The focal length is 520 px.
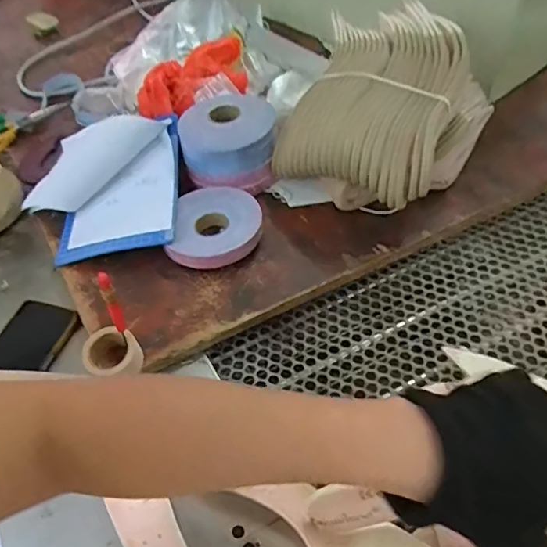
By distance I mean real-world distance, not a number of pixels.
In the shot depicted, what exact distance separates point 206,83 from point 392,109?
0.815 ft

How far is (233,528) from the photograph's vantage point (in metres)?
0.400

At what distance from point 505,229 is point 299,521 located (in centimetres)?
45.2

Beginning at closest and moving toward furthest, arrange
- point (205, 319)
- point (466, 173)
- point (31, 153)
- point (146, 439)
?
point (146, 439)
point (205, 319)
point (466, 173)
point (31, 153)

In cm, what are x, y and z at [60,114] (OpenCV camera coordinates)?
(-31.9, -23.3, 77.8)

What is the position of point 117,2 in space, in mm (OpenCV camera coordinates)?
(-320, -541, 1097)

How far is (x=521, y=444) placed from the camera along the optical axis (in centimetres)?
25.3

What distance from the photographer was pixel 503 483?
244 mm

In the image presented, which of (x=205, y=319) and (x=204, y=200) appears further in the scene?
(x=204, y=200)

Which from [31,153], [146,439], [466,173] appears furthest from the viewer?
[31,153]

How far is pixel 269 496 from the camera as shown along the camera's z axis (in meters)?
0.395

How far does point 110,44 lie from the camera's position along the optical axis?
1.001m

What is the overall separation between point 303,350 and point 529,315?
244mm

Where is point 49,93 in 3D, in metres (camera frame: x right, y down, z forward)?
(-0.369, -0.291, 0.858)

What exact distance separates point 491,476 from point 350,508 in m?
0.165

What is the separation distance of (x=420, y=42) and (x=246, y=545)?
0.529 m

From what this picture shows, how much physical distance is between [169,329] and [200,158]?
0.225m

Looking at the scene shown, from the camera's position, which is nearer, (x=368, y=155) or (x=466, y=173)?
(x=368, y=155)

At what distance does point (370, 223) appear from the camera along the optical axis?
627mm

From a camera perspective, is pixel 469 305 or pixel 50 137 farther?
pixel 50 137

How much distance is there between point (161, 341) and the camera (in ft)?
1.687

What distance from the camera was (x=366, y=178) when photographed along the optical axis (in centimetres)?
57.6

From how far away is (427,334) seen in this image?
0.566m
